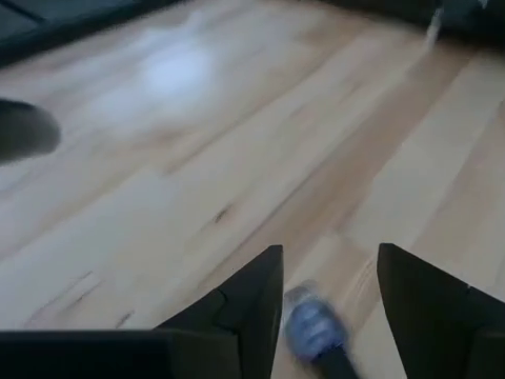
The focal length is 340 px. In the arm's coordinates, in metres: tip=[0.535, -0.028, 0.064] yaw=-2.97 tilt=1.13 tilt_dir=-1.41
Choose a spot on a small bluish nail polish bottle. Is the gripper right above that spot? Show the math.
Small bluish nail polish bottle: at (317, 331)
Going straight down, the gripper lands at: (323, 325)
Gap right in the picture ≈ -0.002 m
Gap up in the picture ≈ -0.002 m
Picture right, in the arm's axes = (cos(yaw), sin(yaw)) = (cos(-2.97), sin(-2.97)) = (-0.985, -0.171)
Picture up, in the arm's axes = (-sin(yaw), cos(yaw)) = (0.171, -0.985)
Move = gap right · picture right + gap up · picture up = -0.002 · (-0.985, -0.171) + (-0.002) · (0.171, -0.985) = (0.002, 0.002) m
Goal = tip + move = (0.535, -0.028) + (0.002, 0.002) = (0.537, -0.026) m
Distance to move = √(0.002² + 0.002²) = 0.003 m
Lined up (within 0.02 m)? 0.003 < 0.02, so yes
